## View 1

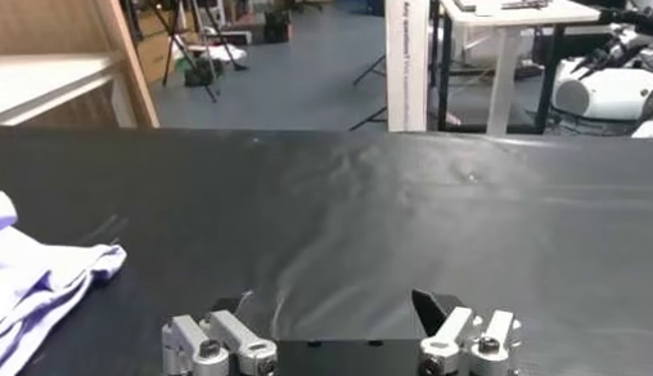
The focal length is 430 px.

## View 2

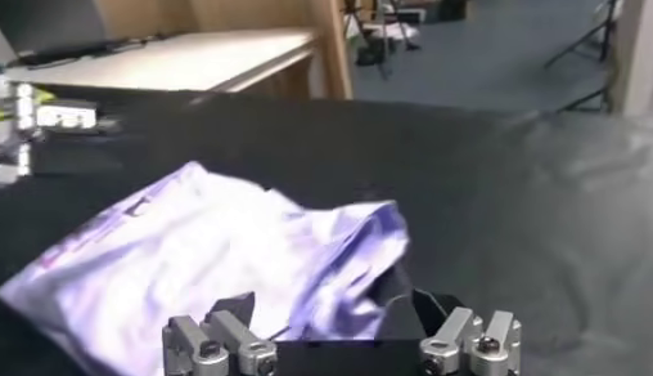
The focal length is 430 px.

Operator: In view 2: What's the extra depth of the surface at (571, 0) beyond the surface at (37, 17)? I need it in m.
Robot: 3.15 meters
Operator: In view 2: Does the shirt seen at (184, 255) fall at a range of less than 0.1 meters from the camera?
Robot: No
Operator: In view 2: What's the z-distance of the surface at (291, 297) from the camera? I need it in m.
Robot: 0.26 meters
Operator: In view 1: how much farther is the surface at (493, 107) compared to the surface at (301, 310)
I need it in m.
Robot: 1.07 meters
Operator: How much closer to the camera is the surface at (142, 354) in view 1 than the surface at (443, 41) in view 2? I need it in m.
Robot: 3.75 meters
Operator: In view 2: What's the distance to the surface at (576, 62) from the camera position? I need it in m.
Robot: 3.01 meters
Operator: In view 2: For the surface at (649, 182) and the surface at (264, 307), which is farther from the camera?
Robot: The surface at (649, 182)
